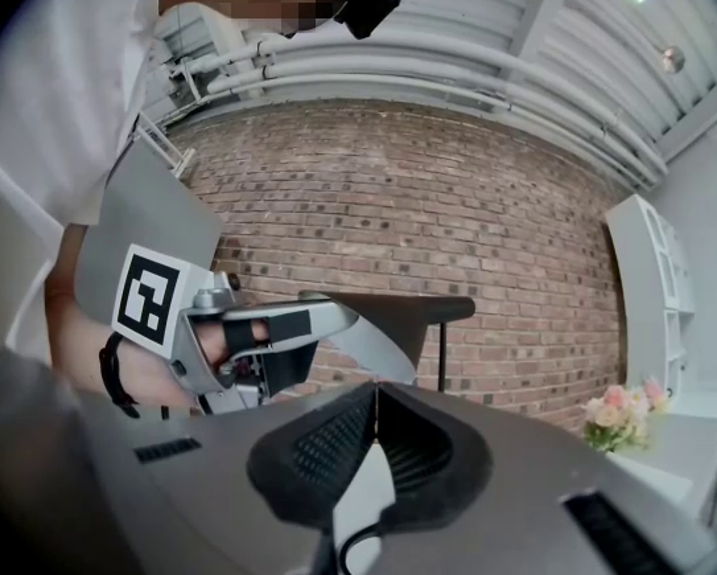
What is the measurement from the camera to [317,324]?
0.501ft

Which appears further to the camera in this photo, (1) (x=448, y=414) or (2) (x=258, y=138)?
(2) (x=258, y=138)

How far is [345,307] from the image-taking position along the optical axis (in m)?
0.17

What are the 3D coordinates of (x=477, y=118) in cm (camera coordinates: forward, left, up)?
(95.5, -79.1, 116.2)

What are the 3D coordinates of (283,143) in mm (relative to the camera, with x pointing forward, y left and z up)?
(945, 442, 800)

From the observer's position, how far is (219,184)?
915 mm

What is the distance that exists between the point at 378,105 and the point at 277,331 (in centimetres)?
148.4

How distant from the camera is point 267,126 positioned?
1007 millimetres

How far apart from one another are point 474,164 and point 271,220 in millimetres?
1064

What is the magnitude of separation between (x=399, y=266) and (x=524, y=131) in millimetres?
1517

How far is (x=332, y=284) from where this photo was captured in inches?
29.32

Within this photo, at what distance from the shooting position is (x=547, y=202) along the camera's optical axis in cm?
77.6

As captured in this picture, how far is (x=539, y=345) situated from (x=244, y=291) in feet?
4.07

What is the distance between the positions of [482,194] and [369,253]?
0.64 meters

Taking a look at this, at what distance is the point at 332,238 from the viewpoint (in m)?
0.79

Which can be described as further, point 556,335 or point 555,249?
point 555,249

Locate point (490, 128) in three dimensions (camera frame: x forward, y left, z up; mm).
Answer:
(926, -857, 1056)

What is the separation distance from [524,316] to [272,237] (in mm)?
1114

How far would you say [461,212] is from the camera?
78.3cm

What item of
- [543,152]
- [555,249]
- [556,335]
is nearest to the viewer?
[556,335]

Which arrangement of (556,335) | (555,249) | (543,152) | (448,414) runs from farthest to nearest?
(543,152), (555,249), (556,335), (448,414)

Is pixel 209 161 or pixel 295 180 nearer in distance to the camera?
pixel 295 180

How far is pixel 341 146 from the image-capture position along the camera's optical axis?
90.5 centimetres
